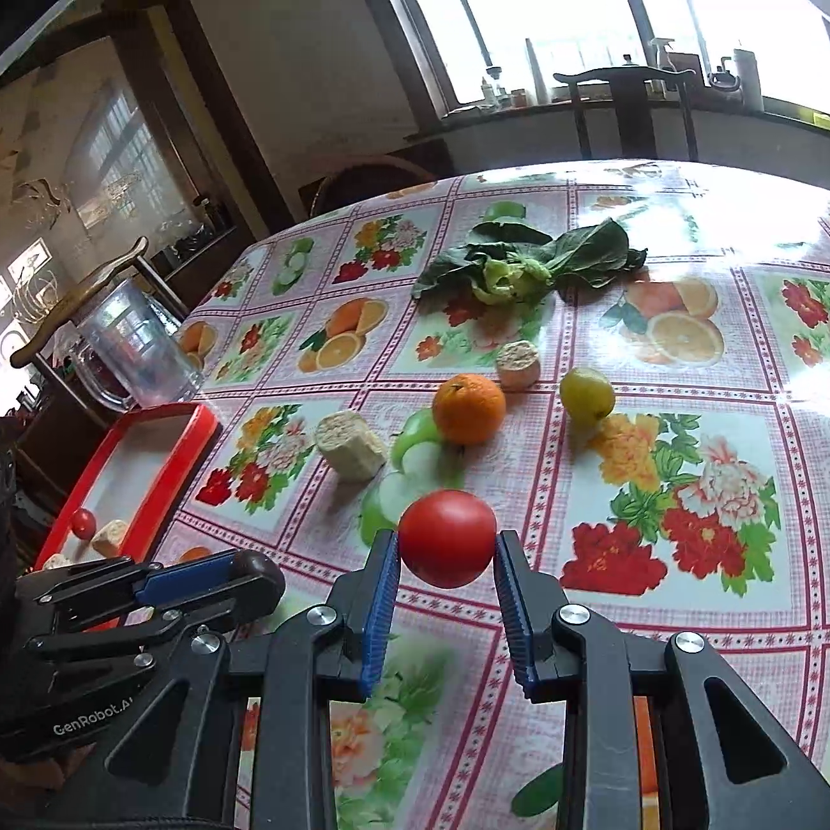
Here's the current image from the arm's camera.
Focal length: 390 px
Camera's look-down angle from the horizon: 41°
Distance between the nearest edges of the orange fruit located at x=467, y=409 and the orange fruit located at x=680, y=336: 3.9 in
